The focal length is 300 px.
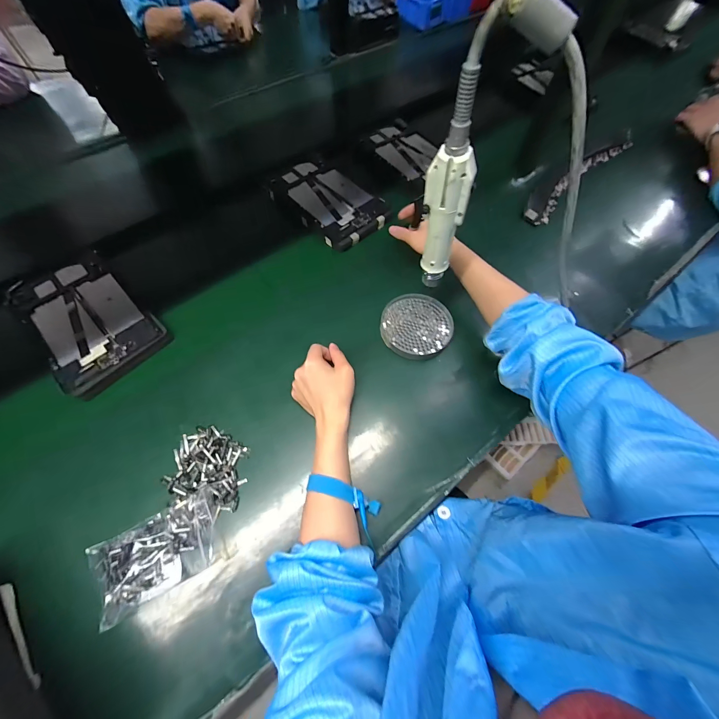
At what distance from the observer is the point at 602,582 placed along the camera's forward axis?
233mm

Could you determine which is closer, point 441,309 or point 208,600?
point 208,600

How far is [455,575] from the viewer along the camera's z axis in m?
0.394

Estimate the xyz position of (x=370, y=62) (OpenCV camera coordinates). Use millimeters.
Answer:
(34, -906, 928)

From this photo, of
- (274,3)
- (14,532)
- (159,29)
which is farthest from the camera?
(274,3)

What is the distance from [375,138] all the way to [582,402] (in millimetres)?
726

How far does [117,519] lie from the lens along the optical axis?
1.559 feet

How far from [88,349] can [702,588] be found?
2.308 feet

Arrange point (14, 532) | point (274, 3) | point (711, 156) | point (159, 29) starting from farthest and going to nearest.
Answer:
point (274, 3) > point (159, 29) > point (711, 156) > point (14, 532)

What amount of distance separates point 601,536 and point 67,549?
2.055 ft

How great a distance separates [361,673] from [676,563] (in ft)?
0.840

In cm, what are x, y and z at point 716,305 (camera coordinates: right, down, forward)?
(87.5, -13.1, 74.5)

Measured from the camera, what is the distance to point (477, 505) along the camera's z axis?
0.495 m

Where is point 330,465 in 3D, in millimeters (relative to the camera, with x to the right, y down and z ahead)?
(-35, 129, 369)

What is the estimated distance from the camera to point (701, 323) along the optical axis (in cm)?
76.5

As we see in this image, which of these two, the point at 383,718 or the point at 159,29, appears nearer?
the point at 383,718

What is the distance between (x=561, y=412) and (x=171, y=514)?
481 millimetres

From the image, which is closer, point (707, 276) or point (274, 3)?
point (707, 276)

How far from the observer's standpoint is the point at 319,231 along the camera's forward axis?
0.604 metres

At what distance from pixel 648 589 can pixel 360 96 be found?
1292mm

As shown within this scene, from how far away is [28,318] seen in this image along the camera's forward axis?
49.1 centimetres

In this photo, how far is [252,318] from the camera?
0.479 metres

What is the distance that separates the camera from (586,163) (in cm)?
71.5
